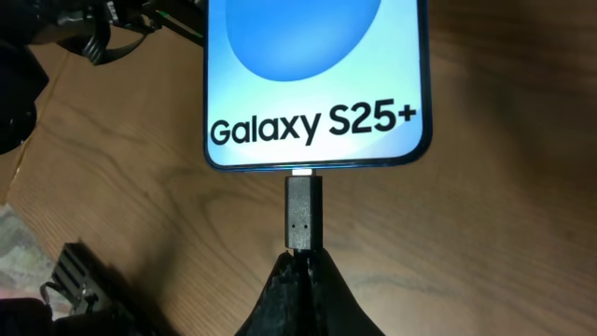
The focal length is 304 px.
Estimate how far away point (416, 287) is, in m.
0.251
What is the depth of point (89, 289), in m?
0.428
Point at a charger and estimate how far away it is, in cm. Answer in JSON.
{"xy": [303, 214], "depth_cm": 8.8}
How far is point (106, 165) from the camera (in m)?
0.510
